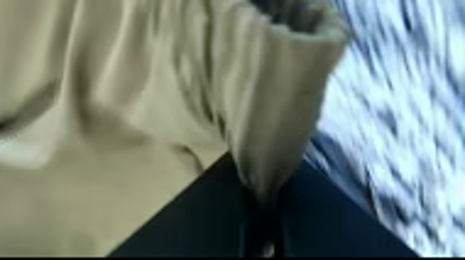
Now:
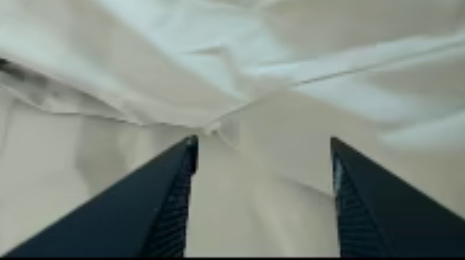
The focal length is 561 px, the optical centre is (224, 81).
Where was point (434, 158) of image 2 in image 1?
out of view
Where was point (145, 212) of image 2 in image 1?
on the gripper
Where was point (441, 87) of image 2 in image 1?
out of view
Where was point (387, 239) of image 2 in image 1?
on the gripper
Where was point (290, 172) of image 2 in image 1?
out of view
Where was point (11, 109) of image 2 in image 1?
out of view
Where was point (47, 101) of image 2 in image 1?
out of view
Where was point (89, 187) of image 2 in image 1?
out of view
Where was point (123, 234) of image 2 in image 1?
on the gripper
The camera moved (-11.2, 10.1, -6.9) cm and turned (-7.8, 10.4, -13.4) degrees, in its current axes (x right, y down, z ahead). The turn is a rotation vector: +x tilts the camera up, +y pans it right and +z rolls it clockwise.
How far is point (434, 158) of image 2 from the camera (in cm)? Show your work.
Match in image 1: out of view, so can't triangulate
Estimated depth ≈ 30.0 cm
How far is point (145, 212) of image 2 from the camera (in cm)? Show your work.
Match in image 1: it moves with the camera, so can't triangulate
Estimated depth ≈ 12.1 cm
